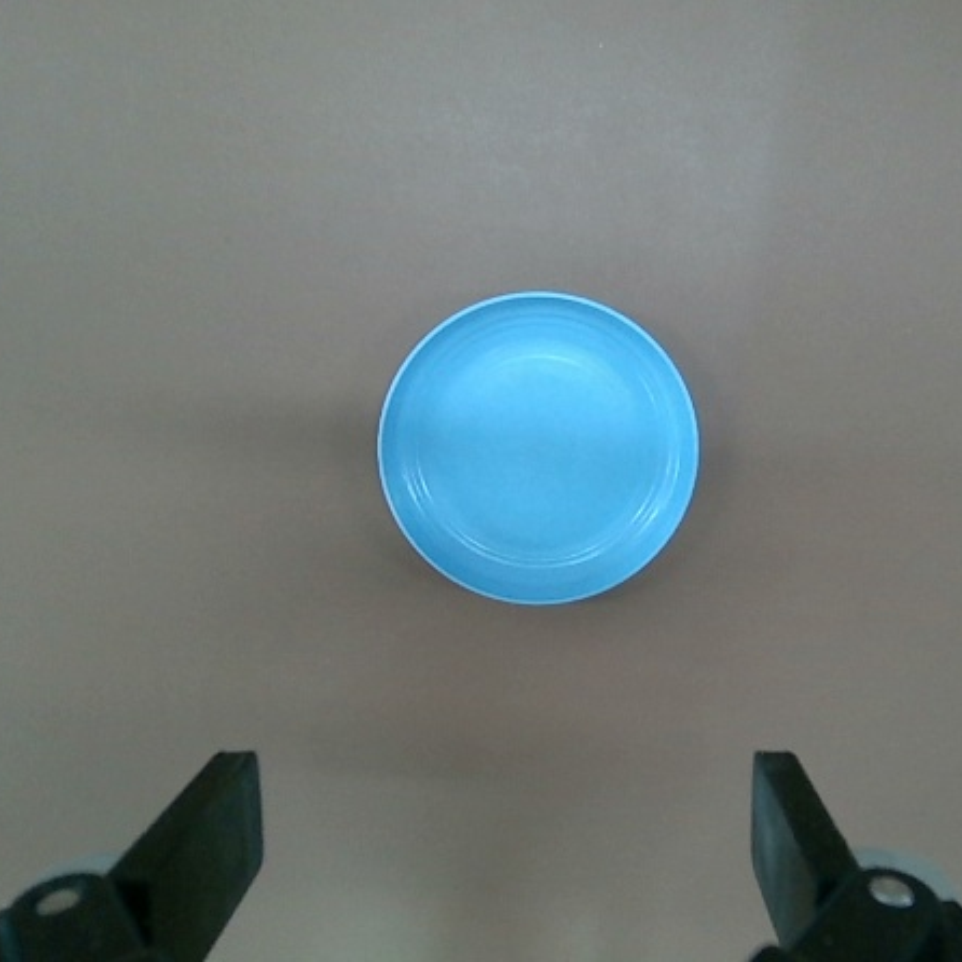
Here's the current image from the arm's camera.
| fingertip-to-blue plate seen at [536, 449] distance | 15in. |
